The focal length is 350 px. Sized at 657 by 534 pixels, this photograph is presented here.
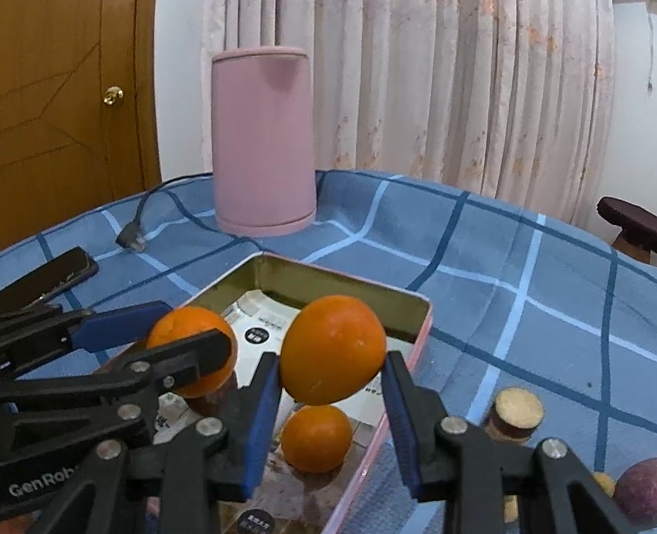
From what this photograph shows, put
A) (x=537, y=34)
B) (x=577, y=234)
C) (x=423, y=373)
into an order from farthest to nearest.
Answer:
1. (x=537, y=34)
2. (x=577, y=234)
3. (x=423, y=373)

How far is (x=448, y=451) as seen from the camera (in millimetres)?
70

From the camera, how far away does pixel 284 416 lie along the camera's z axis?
19.1cm

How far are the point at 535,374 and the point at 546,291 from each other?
12.2 centimetres

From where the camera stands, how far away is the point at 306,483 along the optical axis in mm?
153

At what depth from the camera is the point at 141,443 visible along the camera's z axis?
0.239 feet

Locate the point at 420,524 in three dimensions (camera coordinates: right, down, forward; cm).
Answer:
(4.6, 12.9, 13.2)

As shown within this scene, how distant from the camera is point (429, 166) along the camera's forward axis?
1.288 meters

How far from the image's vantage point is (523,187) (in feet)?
5.044

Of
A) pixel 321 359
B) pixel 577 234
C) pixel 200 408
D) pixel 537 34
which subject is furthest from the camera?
pixel 537 34

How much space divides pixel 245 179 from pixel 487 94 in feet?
3.959

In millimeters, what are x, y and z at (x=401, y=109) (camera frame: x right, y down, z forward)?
(262, -572, 1130)

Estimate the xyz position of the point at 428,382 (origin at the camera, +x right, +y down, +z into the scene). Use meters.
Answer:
(0.069, 0.080, 0.221)

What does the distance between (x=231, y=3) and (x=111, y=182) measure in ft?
2.135

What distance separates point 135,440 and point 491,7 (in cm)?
154.1

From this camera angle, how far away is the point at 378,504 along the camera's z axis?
14.4cm

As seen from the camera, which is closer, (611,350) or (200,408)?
(200,408)

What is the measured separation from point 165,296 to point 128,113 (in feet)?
2.872

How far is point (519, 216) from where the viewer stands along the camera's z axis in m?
0.359

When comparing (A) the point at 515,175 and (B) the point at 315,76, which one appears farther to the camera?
(A) the point at 515,175

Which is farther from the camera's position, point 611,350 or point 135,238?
point 135,238

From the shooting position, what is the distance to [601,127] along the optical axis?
158.1 centimetres

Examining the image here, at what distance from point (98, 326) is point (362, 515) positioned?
0.160 m
